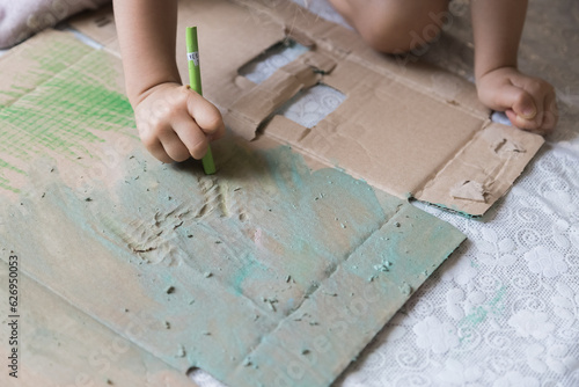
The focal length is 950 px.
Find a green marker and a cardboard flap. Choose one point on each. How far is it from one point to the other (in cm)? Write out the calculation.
Green marker: pixel (197, 86), depth ≈ 78.5 cm
Cardboard flap: pixel (482, 169), depth ≈ 81.7 cm
Difference across the image ≈ 25.1 cm
Depth difference = 81.7 - 78.5 = 3.2 cm
Distance = √(difference across the image² + depth difference²) = √(25.1² + 3.2²) = 25.3 cm
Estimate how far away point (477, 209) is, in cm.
77.9
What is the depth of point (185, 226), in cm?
74.6
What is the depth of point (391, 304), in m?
0.709
